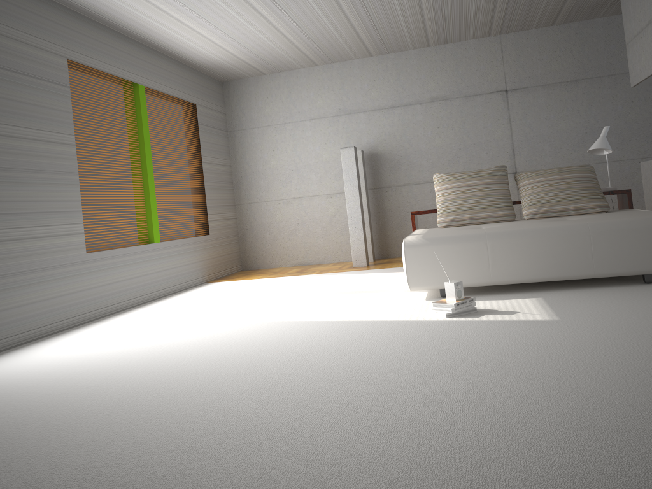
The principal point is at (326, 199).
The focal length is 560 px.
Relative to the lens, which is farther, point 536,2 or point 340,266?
point 340,266

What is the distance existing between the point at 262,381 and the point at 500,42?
6.98 meters

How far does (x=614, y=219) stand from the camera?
4.41 m

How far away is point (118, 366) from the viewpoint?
11.5 feet

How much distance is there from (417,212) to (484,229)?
142 centimetres

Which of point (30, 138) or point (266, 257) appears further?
point (266, 257)

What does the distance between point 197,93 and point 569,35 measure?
548 centimetres

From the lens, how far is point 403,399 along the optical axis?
237 centimetres

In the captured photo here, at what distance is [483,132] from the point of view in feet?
27.5

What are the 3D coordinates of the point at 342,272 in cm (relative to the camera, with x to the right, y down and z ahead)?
(22, 96, 746)

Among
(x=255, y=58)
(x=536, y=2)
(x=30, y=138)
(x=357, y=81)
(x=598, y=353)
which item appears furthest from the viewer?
(x=357, y=81)

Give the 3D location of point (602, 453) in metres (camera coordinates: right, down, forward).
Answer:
(0.84, 0.77, 1.71)

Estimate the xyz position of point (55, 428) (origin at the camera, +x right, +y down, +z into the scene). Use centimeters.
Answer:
(-119, 101, 248)

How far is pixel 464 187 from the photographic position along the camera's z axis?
5.94m

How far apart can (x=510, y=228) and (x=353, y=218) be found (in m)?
3.40

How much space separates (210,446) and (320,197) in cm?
696

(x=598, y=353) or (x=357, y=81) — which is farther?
(x=357, y=81)

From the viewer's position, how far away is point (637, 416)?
1.95 metres

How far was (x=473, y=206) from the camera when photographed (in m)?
5.80

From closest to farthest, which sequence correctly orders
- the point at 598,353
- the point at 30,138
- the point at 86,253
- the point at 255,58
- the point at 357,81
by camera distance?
1. the point at 598,353
2. the point at 30,138
3. the point at 86,253
4. the point at 255,58
5. the point at 357,81

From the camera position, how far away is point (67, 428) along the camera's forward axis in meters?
2.46

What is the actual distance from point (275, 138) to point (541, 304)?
590cm

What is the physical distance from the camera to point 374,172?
8763 millimetres
